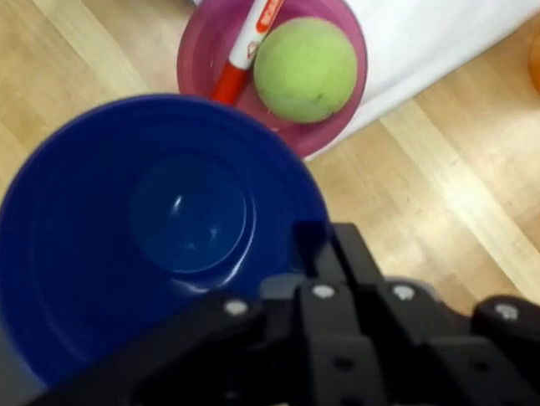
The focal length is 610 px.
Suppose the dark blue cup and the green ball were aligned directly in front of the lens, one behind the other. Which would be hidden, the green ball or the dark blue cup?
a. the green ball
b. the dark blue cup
a
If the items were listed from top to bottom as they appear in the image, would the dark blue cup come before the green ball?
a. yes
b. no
b
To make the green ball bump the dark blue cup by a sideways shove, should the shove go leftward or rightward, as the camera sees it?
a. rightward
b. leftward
b
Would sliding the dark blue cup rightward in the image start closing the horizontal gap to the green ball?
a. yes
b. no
a
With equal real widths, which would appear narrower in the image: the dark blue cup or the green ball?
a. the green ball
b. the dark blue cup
a
